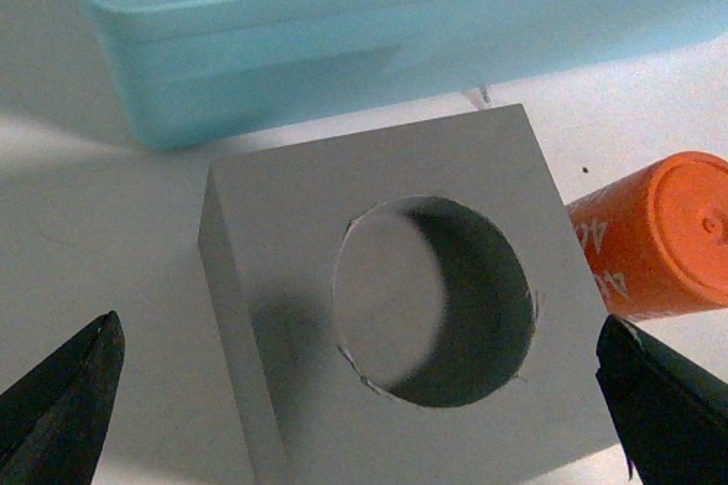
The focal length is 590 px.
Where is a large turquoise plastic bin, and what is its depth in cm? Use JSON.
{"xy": [293, 5], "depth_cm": 13.5}
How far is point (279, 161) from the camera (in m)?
0.141
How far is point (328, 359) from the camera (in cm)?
12.8
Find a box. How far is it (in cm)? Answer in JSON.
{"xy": [369, 441], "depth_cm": 12.4}
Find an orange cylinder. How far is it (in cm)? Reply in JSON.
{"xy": [671, 236], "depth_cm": 15.8}
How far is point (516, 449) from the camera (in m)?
0.129
